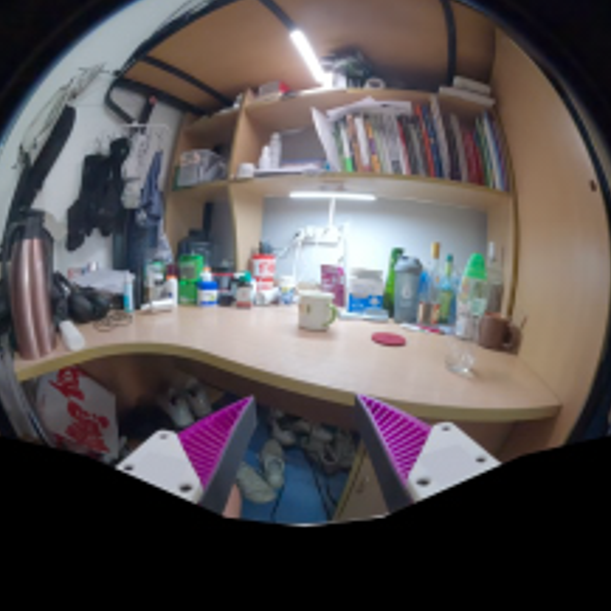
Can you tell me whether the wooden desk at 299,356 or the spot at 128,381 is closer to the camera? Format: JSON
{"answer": "wooden desk at 299,356"}

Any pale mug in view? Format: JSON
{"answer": true}

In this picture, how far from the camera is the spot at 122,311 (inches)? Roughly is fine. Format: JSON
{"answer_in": 25}

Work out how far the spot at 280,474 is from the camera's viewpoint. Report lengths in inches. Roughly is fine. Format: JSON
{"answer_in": 35}

